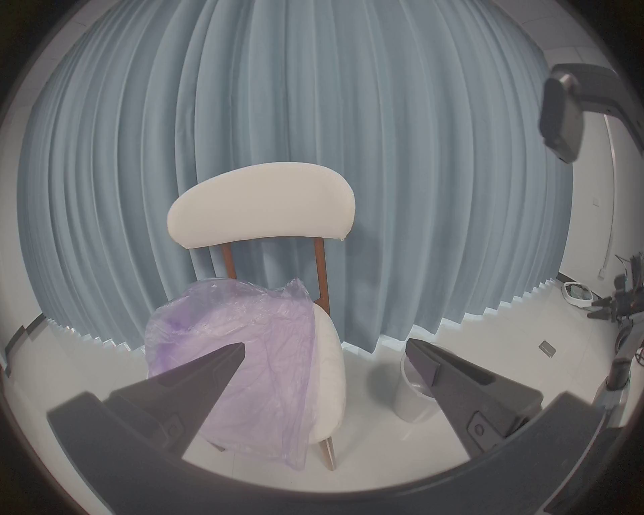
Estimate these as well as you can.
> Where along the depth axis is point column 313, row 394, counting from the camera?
That's 0.230 m.
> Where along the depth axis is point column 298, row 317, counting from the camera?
That's 0.393 m.
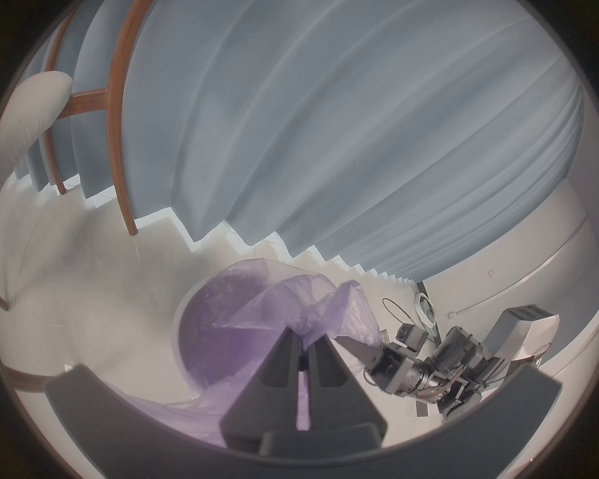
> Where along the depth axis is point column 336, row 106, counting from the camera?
That's 0.241 m.
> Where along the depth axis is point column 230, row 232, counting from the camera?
That's 0.572 m.
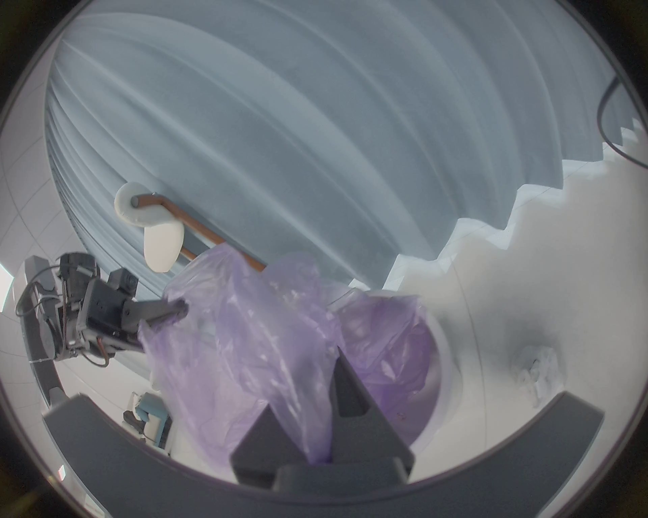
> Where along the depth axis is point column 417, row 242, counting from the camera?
That's 0.406 m.
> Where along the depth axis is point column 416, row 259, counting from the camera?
That's 0.496 m.
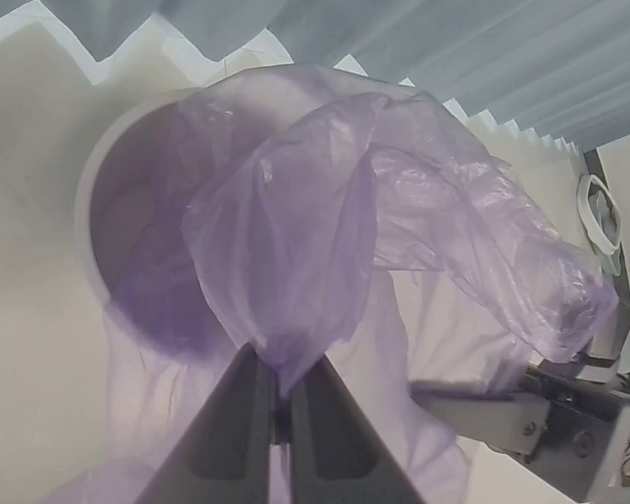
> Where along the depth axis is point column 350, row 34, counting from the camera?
That's 0.517 m.
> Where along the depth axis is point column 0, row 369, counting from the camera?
That's 0.321 m.
